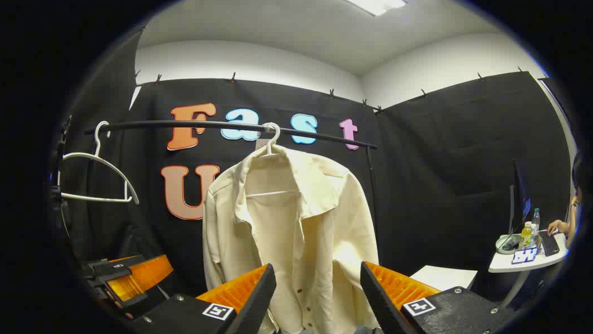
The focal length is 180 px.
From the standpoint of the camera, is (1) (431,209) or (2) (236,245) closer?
(2) (236,245)

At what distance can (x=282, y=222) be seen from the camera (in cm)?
40.7

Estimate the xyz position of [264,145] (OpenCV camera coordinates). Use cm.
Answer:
(-8.4, -6.3, 45.7)

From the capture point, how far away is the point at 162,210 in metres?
0.755

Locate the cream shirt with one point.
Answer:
(294,241)

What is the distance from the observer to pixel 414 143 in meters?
1.276

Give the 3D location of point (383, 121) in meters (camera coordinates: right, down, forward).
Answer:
(0.832, -0.527, 1.565)

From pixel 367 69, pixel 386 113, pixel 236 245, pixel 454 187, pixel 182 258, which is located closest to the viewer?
pixel 236 245

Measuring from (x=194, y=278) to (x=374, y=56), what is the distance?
10.565ft

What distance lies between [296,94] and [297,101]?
7.8 cm

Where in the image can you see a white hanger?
(273, 140)

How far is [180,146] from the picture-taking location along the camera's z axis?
868mm

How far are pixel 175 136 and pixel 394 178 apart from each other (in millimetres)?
1701

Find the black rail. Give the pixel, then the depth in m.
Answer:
(177, 124), 0.369 m

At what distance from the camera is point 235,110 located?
1.051 m

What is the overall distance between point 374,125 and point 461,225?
4.101 feet

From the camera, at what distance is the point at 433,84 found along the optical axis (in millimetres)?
1290

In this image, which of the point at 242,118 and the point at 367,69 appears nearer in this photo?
the point at 242,118

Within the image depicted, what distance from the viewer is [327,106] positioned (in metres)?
1.352

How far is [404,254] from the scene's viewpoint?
1172 mm
